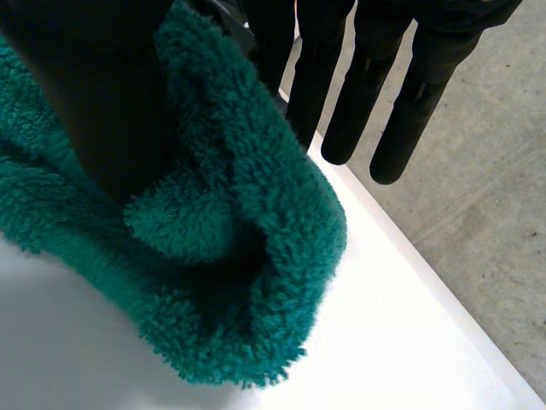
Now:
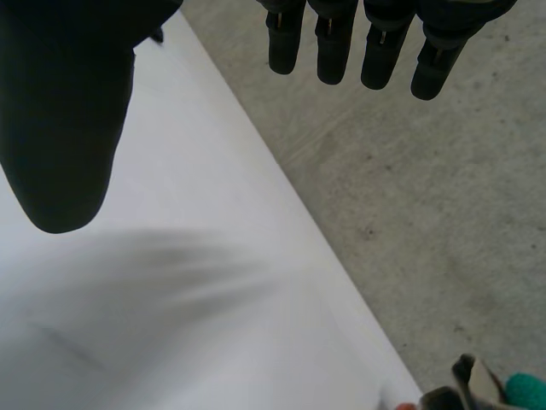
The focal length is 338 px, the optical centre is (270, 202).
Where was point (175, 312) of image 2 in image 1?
out of view
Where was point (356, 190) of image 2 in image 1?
[520, 274]
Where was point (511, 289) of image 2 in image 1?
out of view
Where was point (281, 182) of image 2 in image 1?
[424, 266]
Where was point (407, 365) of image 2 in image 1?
out of view
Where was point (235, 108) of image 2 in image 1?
[356, 184]
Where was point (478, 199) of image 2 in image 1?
out of view
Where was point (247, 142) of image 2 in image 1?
[384, 223]
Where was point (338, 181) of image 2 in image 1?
[493, 262]
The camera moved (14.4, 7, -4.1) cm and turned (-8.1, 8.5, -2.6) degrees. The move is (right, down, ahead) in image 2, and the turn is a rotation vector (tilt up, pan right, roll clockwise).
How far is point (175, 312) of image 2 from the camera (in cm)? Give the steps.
In image 1: out of view, so can't triangulate
Depth: about 23.3 cm
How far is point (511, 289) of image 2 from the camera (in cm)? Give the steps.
In image 1: out of view, so can't triangulate
Depth: about 49.7 cm
